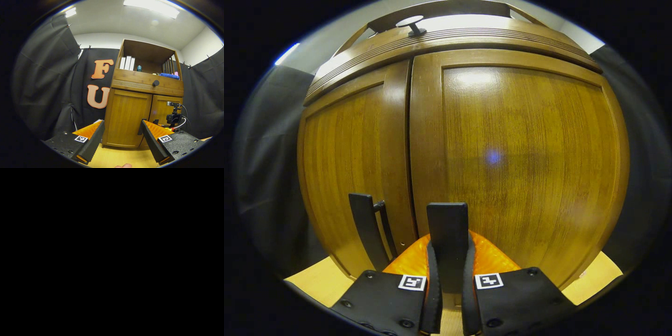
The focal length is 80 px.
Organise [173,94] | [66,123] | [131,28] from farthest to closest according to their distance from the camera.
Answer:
[131,28], [66,123], [173,94]

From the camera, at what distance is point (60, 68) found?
71.2 cm

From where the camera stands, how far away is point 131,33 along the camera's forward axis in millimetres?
1819

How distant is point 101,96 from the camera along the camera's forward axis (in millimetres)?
854

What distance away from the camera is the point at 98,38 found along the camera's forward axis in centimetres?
192.4

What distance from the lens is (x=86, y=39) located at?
77.02 inches

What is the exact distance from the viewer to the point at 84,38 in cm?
197.6

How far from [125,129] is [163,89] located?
1.286ft

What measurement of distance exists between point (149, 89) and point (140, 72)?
14.4cm

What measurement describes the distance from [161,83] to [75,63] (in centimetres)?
107.4

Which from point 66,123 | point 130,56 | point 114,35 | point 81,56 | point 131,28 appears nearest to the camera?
point 130,56

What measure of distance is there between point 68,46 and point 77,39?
73.84 inches

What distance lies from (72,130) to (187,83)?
76.27 inches

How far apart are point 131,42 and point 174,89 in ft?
2.195

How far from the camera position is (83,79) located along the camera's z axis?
3.172 feet

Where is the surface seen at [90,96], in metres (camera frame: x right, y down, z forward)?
(-0.264, 0.175, 0.885)

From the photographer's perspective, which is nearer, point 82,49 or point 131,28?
point 82,49

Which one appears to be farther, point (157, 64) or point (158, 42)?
point (158, 42)

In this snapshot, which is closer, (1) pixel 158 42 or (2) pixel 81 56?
(2) pixel 81 56

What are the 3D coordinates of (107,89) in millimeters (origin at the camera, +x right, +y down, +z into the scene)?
(-53, 77, 851)

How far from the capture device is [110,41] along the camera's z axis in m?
1.840

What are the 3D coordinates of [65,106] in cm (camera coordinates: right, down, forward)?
(-61.5, 32.2, 78.4)

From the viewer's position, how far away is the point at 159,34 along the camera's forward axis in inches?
56.54
